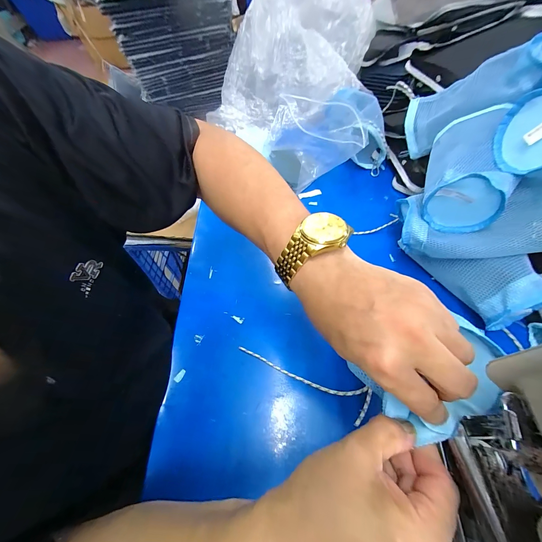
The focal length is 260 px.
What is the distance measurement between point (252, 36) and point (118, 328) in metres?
0.811

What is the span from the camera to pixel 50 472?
0.746 ft

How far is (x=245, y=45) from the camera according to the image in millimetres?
700

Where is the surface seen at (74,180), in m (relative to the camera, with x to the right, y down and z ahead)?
(-0.166, -0.076, 0.217)

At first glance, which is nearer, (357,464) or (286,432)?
(357,464)

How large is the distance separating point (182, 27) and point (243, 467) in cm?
98.3

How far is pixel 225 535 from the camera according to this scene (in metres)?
0.170

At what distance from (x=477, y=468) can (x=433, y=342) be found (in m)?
0.096

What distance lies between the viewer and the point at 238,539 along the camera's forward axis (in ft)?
0.541

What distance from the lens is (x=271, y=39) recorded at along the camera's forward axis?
66.9 cm

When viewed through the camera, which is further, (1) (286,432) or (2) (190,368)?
(2) (190,368)

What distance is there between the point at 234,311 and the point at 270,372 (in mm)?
119

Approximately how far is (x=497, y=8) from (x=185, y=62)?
81.1 centimetres

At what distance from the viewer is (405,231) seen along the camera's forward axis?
403mm

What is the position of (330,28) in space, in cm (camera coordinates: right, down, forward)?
(15.9, -64.5, 68.6)

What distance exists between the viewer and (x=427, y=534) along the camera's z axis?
5.54 inches

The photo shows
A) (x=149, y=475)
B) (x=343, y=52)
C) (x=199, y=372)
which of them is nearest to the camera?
(x=149, y=475)

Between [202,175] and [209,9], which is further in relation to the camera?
[209,9]

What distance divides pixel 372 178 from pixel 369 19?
0.457 meters

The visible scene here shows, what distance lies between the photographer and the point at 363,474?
6.39 inches

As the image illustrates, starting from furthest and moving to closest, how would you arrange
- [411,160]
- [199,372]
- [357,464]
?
[411,160], [199,372], [357,464]

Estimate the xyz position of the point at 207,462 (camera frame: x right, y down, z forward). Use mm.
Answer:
(-78, 236, 318)

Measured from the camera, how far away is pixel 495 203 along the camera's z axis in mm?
337
